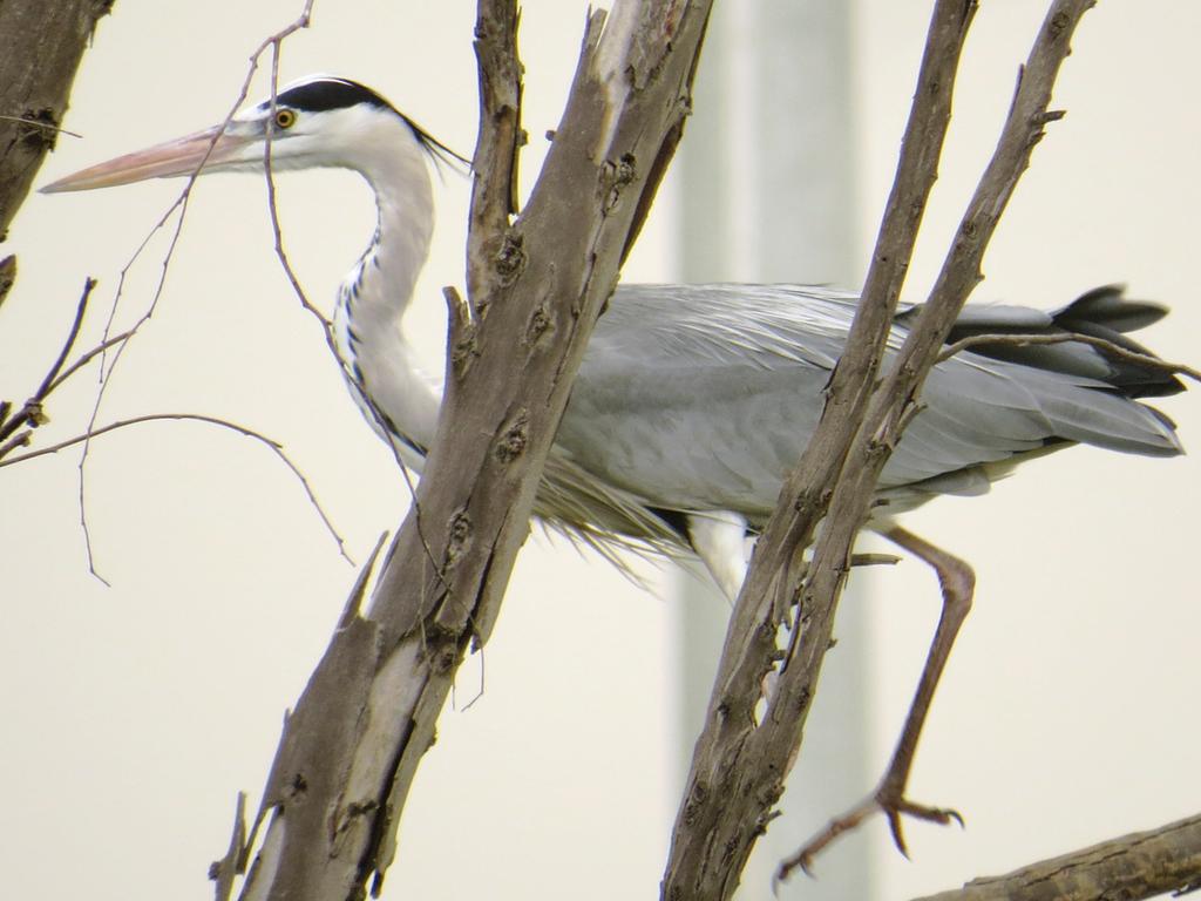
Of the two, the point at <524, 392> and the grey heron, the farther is the grey heron.
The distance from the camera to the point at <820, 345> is 1.436 m.
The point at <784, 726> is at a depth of 0.920 m.
